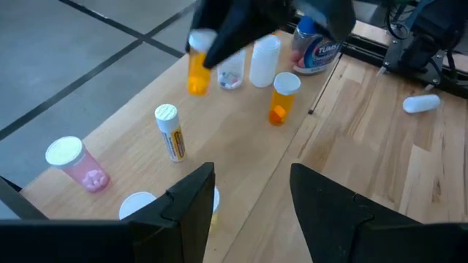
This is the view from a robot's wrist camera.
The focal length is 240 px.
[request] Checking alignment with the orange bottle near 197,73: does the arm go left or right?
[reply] left
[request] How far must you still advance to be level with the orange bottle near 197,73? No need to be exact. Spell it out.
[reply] fourteen centimetres
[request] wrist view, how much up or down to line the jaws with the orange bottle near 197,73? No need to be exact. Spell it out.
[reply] up by three centimetres
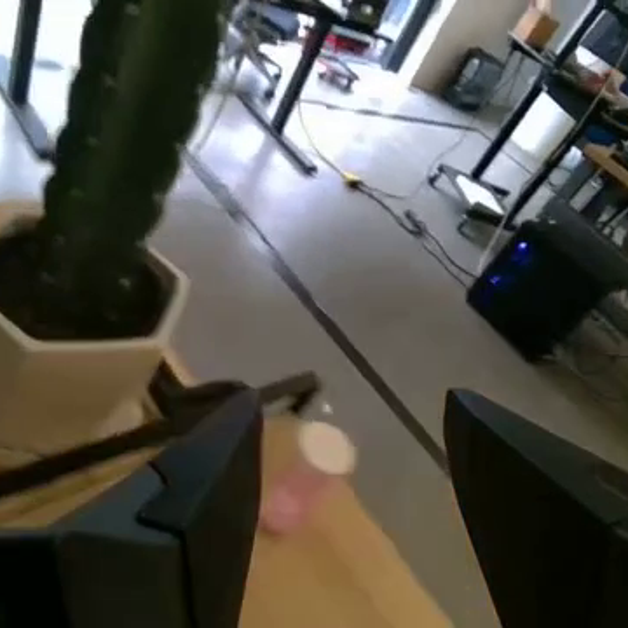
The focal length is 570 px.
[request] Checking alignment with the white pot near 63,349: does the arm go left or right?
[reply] left
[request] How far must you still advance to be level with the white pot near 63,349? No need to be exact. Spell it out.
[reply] eighteen centimetres
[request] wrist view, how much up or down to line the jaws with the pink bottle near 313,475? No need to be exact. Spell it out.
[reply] down by nine centimetres
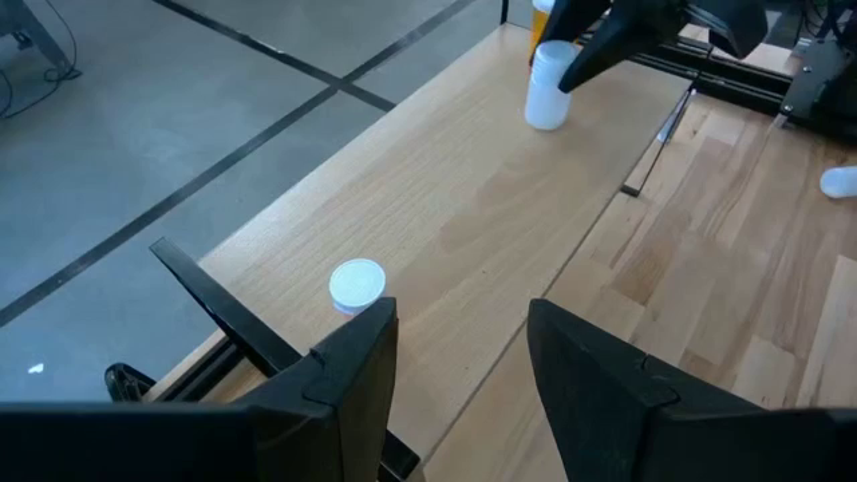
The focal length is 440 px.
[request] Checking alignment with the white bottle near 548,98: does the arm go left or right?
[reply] right
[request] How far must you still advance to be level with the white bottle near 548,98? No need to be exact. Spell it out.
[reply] twenty-six centimetres
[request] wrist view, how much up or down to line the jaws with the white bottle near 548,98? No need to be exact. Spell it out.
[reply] up by five centimetres
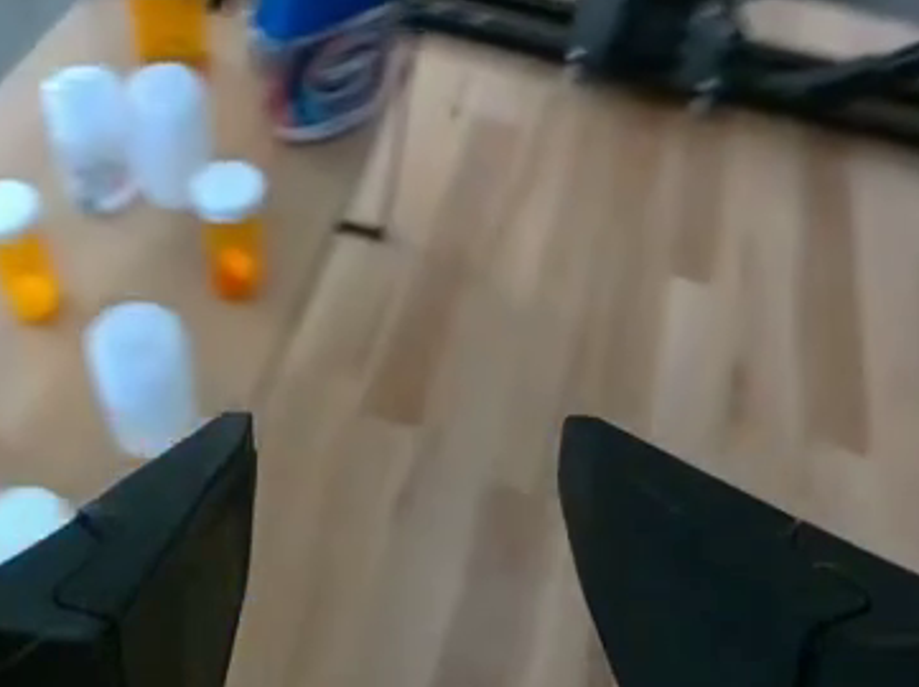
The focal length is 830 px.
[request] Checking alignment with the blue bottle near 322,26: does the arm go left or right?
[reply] left
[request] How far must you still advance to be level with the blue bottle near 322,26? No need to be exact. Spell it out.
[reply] twenty-nine centimetres
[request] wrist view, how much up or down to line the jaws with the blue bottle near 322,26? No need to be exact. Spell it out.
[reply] up by five centimetres
